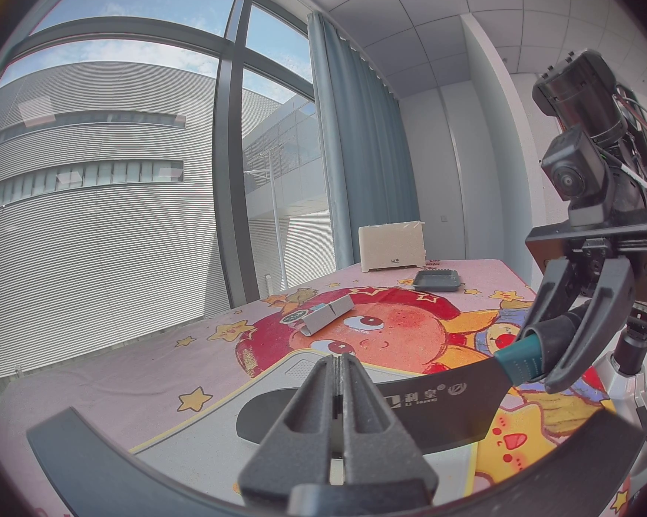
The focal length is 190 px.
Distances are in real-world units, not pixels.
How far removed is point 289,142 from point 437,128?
243.7 cm

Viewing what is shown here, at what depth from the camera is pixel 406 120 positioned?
2.43 m

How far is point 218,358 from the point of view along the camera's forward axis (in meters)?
0.22

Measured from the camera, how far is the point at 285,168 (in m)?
1.03

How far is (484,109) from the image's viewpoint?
1.66 metres

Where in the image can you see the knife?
[429, 410]

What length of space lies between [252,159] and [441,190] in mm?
2532

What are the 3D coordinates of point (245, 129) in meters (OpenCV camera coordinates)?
(-0.395, -0.650, 0.831)

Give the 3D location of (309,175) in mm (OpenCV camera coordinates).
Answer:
(-93, -521, 1169)

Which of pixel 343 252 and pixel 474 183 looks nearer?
pixel 343 252

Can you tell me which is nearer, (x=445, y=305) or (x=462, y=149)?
(x=445, y=305)

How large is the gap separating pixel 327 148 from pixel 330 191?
0.27 metres

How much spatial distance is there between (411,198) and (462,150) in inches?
40.66

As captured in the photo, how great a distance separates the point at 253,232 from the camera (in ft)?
2.92

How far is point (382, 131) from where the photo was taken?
5.596 feet

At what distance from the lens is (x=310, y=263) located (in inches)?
46.39

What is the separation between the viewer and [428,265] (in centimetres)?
62.2

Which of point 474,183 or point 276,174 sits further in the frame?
point 474,183
